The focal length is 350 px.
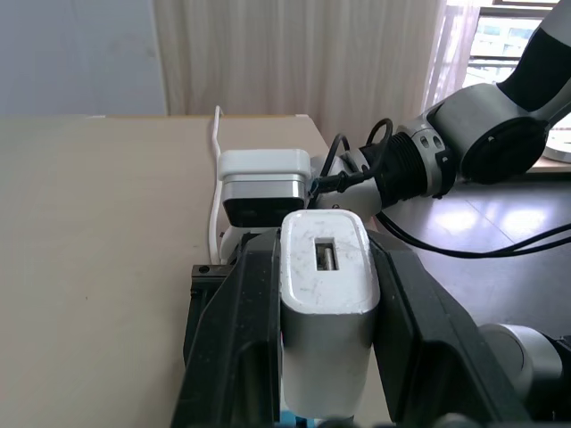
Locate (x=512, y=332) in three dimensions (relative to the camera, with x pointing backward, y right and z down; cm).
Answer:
(-34.2, 22.3, 11.5)

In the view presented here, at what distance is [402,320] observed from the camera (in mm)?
65

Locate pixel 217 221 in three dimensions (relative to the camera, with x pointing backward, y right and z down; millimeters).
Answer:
(-349, -67, 6)

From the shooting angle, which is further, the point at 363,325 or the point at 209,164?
the point at 209,164

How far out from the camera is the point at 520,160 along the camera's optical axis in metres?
0.26

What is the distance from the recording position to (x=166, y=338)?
0.23 meters

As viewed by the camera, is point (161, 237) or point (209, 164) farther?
point (209, 164)

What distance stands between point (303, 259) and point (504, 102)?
0.825ft

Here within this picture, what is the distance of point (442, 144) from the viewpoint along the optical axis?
0.26 m

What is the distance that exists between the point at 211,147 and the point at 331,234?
1.509ft

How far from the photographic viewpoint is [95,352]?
0.711 feet

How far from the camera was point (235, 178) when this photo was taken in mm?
170

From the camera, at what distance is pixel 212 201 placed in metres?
0.38

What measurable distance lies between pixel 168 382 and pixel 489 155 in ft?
0.86

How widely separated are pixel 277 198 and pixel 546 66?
0.701 ft

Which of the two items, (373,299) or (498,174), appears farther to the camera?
(498,174)

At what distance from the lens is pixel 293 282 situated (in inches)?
3.05
